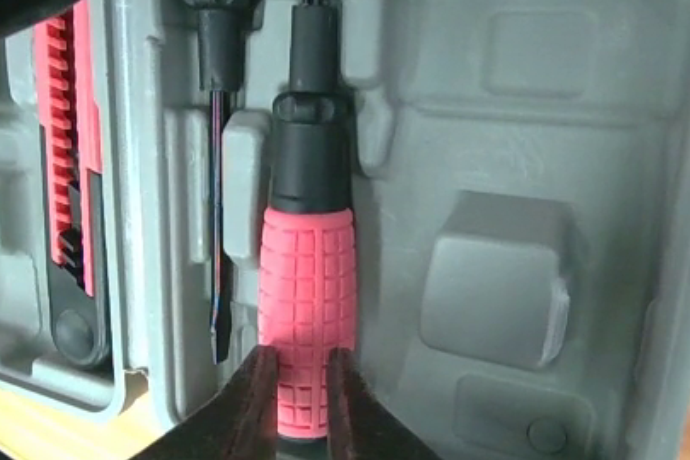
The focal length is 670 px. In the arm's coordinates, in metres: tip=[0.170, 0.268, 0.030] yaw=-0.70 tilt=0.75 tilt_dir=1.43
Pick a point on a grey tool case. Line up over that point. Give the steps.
Grey tool case: at (552, 31)
Going straight down, the gripper lands at: (305, 365)
Offset right in the image: about 0.047 m
Offset up in the image: about 0.070 m
Image right, in the arm's axes = (cos(yaw), sin(yaw)) = (cos(-0.70), sin(-0.70)) = (0.765, -0.644)
Image up, in the arm's axes = (-sin(yaw), cos(yaw)) = (0.644, 0.765)
Move = offset right * image right + offset up * image up = 0.047 * (0.765, -0.644) + 0.070 * (0.644, 0.765) = (0.081, 0.023) m
New position = tip + move = (0.170, 0.268) + (0.081, 0.023) = (0.251, 0.291) m
Distance to move = sqrt(0.081^2 + 0.023^2) = 0.084 m
Already lined up (within 0.02 m)? 0.084 >= 0.02, so no
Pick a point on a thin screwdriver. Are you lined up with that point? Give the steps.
Thin screwdriver: at (307, 256)
Going straight down, the gripper lands at: (305, 365)
Offset right in the image: about 0.002 m
Offset up in the image: about 0.025 m
Image right, in the arm's axes = (cos(yaw), sin(yaw)) = (cos(-0.70), sin(-0.70)) = (0.765, -0.644)
Image up, in the arm's axes = (-sin(yaw), cos(yaw)) = (0.644, 0.765)
Move = offset right * image right + offset up * image up = 0.002 * (0.765, -0.644) + 0.025 * (0.644, 0.765) = (0.018, 0.018) m
New position = tip + move = (0.170, 0.268) + (0.018, 0.018) = (0.188, 0.286) m
Distance to move = sqrt(0.018^2 + 0.018^2) = 0.025 m
Lined up (within 0.02 m)? 0.025 >= 0.02, so no
